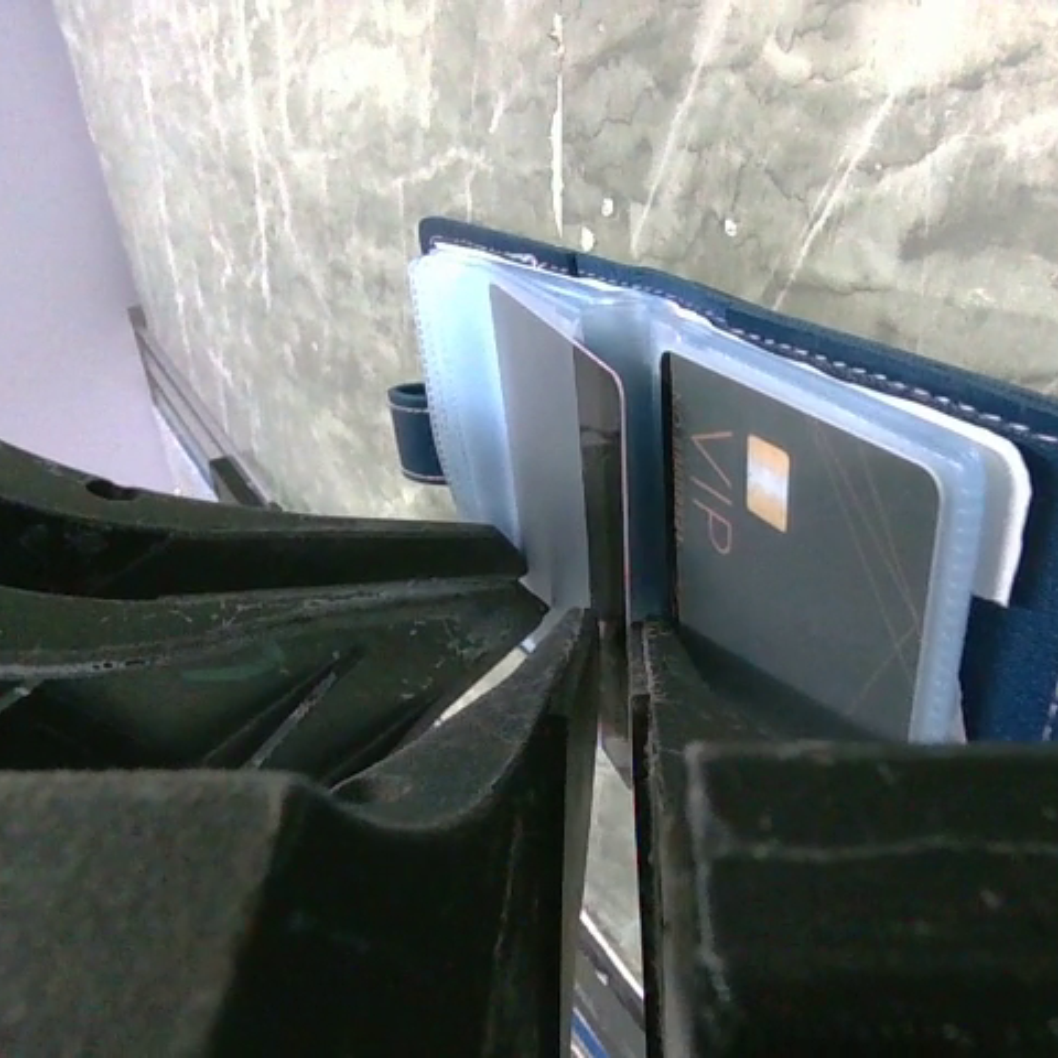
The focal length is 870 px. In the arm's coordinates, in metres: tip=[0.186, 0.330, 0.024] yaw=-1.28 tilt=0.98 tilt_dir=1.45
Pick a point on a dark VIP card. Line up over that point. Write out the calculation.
Dark VIP card: pixel (801, 523)
Spot straight below the gripper: (691, 594)
Offset right in the image ≈ 0.035 m
Offset up in the image ≈ 0.037 m
Image right, in the arm's axes = (cos(yaw), sin(yaw)) = (cos(-1.28), sin(-1.28)) = (0.287, -0.958)
Image up, in the arm's axes = (-sin(yaw), cos(yaw)) = (0.958, 0.287)
Move = offset right · image right + offset up · image up = 0.035 · (0.287, -0.958) + 0.037 · (0.958, 0.287) = (0.045, -0.023) m
Target = tip + move = (0.186, 0.330) + (0.045, -0.023) = (0.231, 0.307) m
Distance to move = √(0.045² + (-0.023)²) = 0.051 m
Lined up to begin with (within 0.02 m)? 0.051 ≥ 0.02, so no
